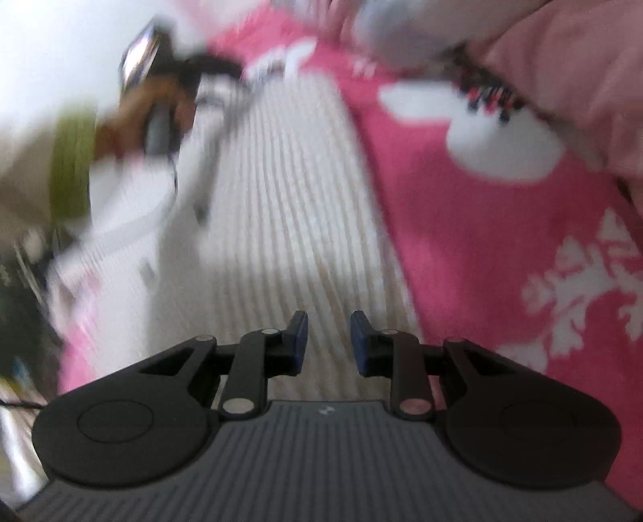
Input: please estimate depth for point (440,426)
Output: 5.5 cm
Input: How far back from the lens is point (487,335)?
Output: 15.0 cm
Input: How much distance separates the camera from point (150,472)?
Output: 3.8 cm
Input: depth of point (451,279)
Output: 17.6 cm
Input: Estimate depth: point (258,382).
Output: 7.0 cm
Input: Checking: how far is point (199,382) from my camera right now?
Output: 7.3 cm
